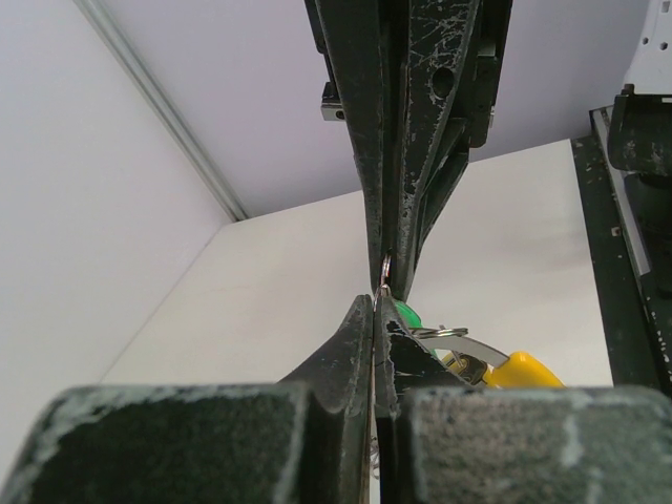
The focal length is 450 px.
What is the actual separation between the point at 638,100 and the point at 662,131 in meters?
0.035

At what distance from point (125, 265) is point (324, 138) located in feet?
1.348

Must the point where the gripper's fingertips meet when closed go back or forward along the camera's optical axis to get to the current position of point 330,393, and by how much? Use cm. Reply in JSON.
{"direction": "back", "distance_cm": 7.5}

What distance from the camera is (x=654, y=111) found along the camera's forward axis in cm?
34.8

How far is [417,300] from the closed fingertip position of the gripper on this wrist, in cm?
39.3

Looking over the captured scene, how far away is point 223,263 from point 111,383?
26.5 cm

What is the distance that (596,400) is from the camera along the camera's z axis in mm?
31

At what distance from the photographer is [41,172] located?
703 millimetres

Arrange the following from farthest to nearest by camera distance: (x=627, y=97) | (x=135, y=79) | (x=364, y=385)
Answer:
(x=135, y=79)
(x=627, y=97)
(x=364, y=385)

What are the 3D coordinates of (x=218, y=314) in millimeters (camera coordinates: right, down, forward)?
(-178, 96, 718)

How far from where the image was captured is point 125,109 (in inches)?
33.05

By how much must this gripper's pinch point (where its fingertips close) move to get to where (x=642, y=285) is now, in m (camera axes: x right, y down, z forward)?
(0.271, 0.012, 0.244)

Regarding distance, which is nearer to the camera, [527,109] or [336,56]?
[336,56]

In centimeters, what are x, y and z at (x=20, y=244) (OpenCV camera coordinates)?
(-43.4, -1.1, 66.7)

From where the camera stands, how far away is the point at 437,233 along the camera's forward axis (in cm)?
61.6

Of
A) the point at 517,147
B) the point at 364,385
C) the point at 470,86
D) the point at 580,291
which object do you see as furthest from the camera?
the point at 517,147

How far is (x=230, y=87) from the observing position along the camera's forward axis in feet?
2.776

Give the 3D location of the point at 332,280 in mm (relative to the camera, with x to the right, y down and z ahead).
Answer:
(-4, 41, 645)

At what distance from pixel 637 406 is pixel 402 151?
0.130 meters

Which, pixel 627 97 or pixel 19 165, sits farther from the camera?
pixel 19 165

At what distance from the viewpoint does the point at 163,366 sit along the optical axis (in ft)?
2.212

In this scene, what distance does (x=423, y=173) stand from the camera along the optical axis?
0.153 m

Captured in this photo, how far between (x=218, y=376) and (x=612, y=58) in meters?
0.710

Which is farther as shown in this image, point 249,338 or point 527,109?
point 527,109

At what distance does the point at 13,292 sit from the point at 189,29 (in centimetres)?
49.6

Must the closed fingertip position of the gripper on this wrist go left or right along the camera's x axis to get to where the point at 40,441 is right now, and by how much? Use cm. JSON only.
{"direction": "left", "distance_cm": 3.4}

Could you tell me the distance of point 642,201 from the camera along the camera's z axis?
16.41 inches
